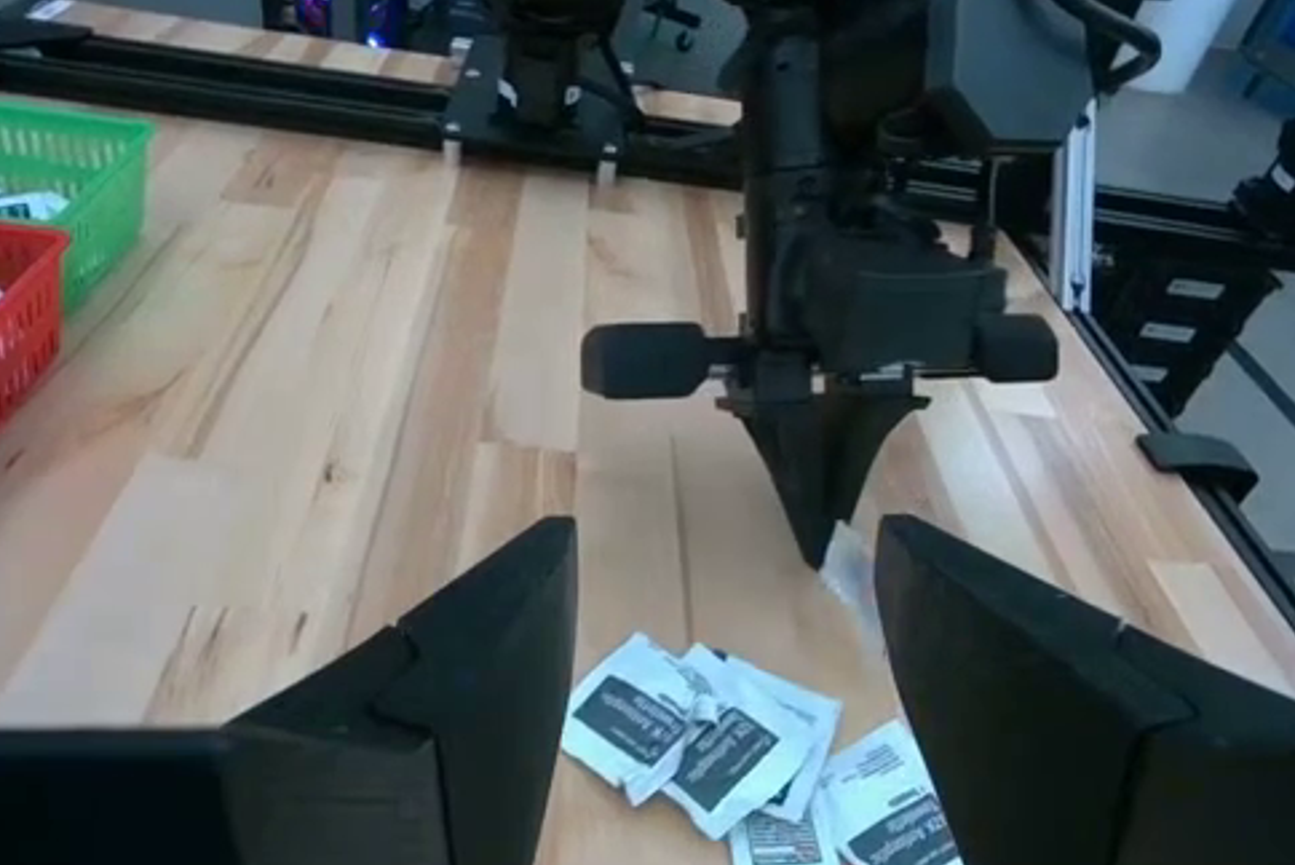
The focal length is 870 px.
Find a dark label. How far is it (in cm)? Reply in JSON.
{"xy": [638, 724], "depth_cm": 29.0}
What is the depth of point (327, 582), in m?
0.317
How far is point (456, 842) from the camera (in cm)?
6.2
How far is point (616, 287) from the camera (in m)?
0.506
